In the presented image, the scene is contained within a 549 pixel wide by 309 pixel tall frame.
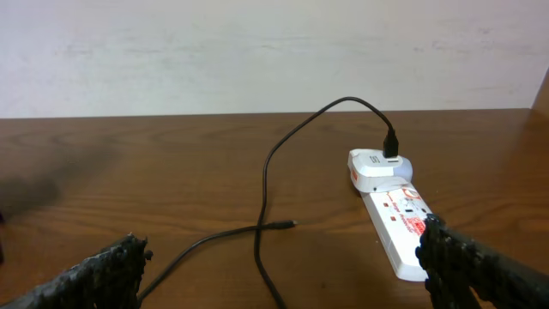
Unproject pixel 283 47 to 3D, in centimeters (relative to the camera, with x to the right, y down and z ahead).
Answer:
(2.3, -20.7, 54.3)

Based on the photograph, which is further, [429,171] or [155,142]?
[155,142]

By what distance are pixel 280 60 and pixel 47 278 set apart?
48.2 cm

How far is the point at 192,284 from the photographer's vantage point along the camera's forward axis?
263 mm

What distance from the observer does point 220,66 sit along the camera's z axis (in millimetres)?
565

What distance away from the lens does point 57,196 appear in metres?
0.379

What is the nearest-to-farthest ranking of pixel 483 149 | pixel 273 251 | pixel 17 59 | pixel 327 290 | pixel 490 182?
pixel 327 290
pixel 273 251
pixel 490 182
pixel 483 149
pixel 17 59

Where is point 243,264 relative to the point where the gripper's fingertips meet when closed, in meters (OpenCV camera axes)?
(-0.029, 0.078, 0.186)

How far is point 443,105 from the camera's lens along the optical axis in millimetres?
593

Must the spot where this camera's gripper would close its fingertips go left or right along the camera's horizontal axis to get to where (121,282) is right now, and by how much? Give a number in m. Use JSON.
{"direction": "left", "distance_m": 0.044}

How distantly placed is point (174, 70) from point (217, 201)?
337 mm

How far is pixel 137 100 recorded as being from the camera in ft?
1.985

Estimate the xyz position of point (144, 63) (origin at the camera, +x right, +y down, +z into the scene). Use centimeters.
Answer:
(-26.0, -18.4, 56.4)

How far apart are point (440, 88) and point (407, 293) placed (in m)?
0.476

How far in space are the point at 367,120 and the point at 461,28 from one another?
0.778ft

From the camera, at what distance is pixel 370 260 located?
0.281 m

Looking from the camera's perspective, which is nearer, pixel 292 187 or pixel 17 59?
pixel 292 187

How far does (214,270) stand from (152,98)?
0.452 meters

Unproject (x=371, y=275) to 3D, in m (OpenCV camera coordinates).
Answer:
(0.095, 0.117, 0.267)

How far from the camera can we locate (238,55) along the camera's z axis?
0.553m

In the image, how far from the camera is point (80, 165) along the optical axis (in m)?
0.444

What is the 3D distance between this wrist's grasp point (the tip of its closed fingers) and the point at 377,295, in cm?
20.4

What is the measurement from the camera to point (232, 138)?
1.664ft

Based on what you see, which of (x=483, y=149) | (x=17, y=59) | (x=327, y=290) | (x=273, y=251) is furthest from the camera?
(x=17, y=59)

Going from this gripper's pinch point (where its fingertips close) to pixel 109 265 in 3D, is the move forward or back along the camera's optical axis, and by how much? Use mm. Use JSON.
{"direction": "back", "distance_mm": 19}

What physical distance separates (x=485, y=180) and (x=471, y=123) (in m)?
0.203

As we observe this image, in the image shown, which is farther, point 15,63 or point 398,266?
point 15,63
